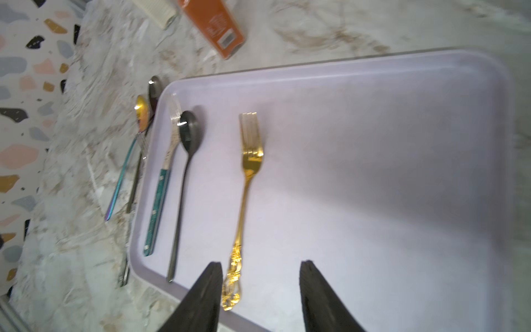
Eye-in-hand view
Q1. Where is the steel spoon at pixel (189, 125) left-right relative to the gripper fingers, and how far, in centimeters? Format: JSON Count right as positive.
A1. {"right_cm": -9.7}

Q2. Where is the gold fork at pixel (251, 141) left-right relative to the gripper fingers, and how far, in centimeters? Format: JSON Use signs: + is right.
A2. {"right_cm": -1.3}

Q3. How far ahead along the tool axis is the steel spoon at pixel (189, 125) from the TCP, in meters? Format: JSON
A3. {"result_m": 0.176}

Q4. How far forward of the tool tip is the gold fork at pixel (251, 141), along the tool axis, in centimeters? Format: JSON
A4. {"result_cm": 14.3}

